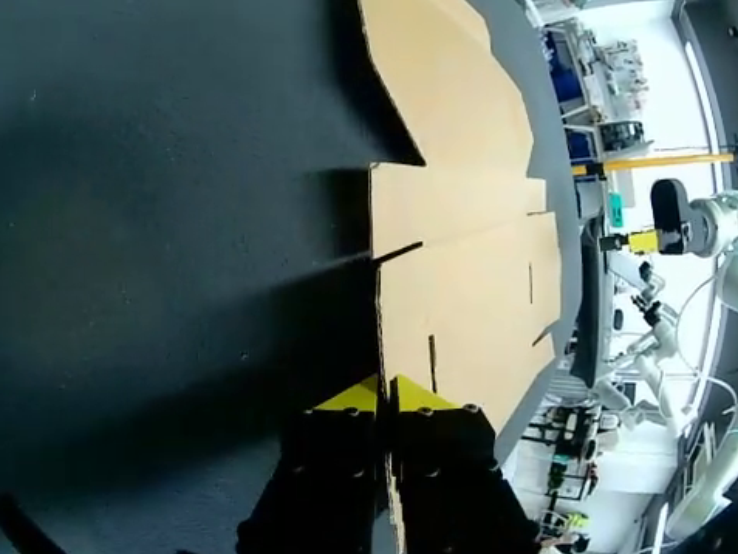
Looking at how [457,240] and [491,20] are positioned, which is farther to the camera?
[491,20]

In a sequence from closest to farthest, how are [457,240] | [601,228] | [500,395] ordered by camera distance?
[457,240], [500,395], [601,228]

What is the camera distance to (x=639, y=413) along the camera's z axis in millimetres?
1177

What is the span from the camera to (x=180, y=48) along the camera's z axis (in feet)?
0.244

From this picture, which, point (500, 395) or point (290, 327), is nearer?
point (290, 327)

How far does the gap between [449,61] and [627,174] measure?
4687mm

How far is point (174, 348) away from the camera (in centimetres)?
8.2

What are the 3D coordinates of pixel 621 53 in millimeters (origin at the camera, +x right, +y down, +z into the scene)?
(3436, -3043, 2660)

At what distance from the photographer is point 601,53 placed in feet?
9.417

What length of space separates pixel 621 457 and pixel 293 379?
6.361 meters

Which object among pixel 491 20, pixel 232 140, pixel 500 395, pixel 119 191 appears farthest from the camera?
pixel 491 20

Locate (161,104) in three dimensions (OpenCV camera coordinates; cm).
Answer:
(-6.4, -5.1, 7.5)

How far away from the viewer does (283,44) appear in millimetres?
103

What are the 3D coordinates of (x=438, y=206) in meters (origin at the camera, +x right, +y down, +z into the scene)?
(0.035, -0.036, 0.162)

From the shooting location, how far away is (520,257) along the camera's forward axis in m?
0.259

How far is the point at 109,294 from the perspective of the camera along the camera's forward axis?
6.8 cm

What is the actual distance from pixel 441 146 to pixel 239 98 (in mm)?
112

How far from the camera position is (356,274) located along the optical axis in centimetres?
13.4

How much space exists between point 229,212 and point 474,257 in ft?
0.481

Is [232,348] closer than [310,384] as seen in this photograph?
Yes

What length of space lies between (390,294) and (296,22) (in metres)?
0.126

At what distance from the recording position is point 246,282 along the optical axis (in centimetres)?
10.0

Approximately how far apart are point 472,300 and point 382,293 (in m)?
0.083
